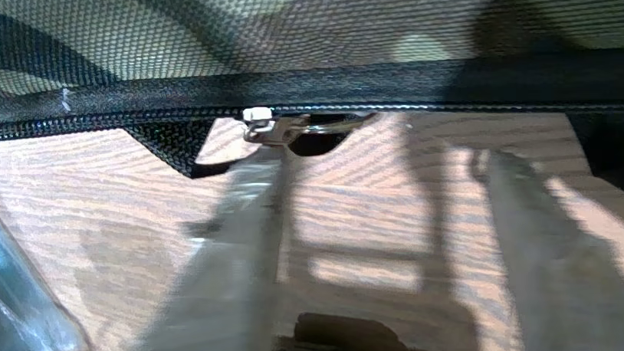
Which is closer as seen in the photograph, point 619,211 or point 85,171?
point 619,211

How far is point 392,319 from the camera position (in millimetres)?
349

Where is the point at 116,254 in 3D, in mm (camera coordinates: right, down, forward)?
(-168, 68, 440)

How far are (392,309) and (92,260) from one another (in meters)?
0.280

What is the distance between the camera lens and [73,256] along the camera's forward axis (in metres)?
0.466

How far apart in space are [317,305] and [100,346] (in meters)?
0.289

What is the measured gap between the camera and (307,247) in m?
0.348

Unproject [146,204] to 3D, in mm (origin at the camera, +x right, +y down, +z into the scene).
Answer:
(-127, 23, 392)

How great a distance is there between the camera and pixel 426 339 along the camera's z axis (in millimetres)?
346

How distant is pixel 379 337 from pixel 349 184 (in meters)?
0.128

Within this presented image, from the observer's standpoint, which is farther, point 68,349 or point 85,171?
point 68,349

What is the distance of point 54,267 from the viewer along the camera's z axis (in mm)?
485

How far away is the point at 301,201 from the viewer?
1.084ft

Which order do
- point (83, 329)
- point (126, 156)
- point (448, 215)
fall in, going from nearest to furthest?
point (448, 215)
point (126, 156)
point (83, 329)

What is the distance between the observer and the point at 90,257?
0.458 m

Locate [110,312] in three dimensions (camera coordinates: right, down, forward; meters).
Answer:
(-0.196, 0.133, 0.491)

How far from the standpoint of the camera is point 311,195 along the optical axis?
32.4cm

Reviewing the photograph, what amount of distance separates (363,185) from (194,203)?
5.36 inches

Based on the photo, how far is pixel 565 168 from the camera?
0.818 feet

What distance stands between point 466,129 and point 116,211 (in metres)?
0.287

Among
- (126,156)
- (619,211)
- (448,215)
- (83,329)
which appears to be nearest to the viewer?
(619,211)

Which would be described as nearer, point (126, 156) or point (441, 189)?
point (441, 189)

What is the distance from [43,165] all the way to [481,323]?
0.361m
